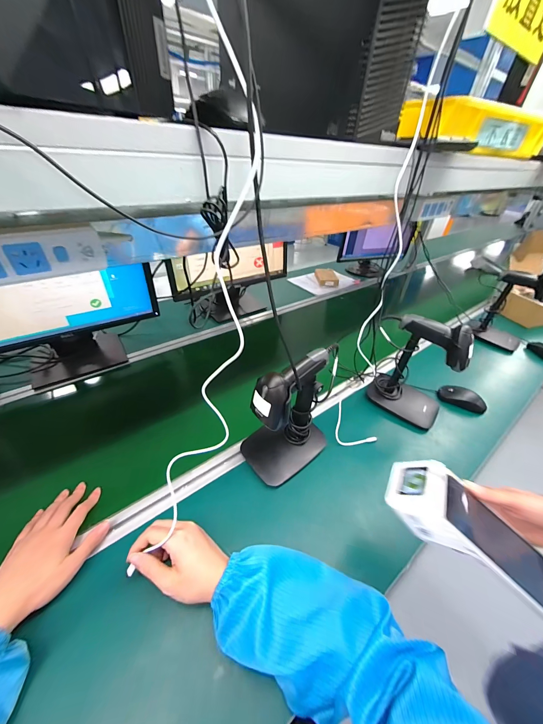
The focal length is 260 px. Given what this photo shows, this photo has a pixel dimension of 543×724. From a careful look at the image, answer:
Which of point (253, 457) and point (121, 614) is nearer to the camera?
point (121, 614)

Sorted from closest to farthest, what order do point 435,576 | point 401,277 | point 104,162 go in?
1. point 104,162
2. point 435,576
3. point 401,277

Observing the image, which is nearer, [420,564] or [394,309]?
[420,564]

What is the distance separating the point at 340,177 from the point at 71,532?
725 mm

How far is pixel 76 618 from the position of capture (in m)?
0.35

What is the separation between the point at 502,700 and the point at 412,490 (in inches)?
28.03

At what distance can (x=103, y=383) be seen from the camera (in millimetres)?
842

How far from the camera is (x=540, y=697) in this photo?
0.51 m

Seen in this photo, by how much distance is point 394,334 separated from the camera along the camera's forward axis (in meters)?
0.77

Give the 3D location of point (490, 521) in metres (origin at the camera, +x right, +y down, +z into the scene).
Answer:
(0.305, 0.222, 0.367)

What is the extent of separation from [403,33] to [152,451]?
2.601 ft

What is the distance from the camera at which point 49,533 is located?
0.40m

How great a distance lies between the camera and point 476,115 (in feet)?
1.66

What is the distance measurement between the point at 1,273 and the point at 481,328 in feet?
4.32

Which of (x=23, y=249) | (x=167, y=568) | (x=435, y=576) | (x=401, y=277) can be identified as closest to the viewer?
(x=23, y=249)

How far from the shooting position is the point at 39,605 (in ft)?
1.13

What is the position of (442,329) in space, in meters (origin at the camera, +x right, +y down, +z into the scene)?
(0.352, -0.068, 0.542)

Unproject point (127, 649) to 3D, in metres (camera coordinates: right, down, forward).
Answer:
(-0.189, 0.379, 0.347)

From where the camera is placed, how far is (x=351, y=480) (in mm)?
535

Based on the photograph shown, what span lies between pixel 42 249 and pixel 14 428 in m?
0.75

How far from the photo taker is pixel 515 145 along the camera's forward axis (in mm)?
654

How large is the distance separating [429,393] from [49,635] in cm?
87.5

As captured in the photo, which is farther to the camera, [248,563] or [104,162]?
[248,563]
